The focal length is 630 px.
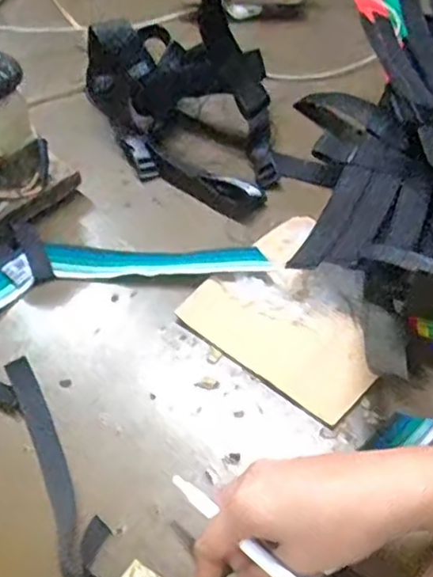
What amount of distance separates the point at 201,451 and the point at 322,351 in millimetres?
117

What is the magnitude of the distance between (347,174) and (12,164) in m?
0.291

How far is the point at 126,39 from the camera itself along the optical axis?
0.594 metres

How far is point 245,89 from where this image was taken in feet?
1.966

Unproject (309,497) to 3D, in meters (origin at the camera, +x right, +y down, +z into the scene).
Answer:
(0.047, 0.106, 0.301)

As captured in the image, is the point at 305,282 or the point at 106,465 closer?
the point at 106,465

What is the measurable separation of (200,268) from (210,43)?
0.713 ft

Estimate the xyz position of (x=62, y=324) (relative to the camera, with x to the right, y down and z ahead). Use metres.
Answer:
(-0.117, 0.031, 0.498)

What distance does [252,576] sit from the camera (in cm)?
32.8

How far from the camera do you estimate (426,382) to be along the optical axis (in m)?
0.428

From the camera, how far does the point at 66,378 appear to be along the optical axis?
0.463 meters

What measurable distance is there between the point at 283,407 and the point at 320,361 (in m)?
0.047

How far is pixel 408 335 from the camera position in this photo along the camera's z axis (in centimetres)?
42.4

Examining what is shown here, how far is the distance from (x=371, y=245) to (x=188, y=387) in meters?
0.168

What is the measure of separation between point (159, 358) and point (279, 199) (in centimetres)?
20.3

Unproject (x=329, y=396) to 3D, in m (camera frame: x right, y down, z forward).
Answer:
(0.080, 0.078, 0.430)

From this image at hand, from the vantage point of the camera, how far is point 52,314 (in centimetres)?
50.6

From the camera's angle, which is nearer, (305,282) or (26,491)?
(26,491)

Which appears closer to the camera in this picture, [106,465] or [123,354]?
[106,465]

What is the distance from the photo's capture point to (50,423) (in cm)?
43.7

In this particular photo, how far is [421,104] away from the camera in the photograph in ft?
1.875
